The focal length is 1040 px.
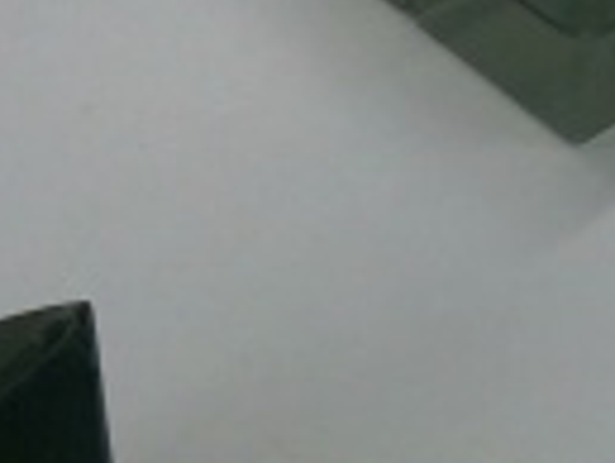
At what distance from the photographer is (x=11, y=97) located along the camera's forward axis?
0.272m

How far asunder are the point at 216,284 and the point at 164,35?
0.089 metres

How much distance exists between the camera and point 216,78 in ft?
0.871

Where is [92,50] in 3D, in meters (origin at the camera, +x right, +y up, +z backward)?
(-0.053, 0.046, -0.281)

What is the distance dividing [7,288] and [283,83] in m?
0.081

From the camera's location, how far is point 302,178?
23.6 cm

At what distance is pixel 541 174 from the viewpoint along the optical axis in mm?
226

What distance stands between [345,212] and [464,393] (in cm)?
5.4

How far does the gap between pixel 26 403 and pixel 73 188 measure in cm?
16.6

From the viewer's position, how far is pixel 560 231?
21.4 cm

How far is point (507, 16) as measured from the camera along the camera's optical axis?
0.226 meters

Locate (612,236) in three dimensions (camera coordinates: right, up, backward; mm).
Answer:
(64, -1, -211)

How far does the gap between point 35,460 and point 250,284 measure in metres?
0.134

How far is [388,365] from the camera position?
0.198 metres

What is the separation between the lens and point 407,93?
251 millimetres

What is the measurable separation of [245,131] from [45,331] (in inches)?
6.45

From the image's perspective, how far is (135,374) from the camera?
206 mm

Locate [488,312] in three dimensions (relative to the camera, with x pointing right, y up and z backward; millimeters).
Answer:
(36, -16, -203)
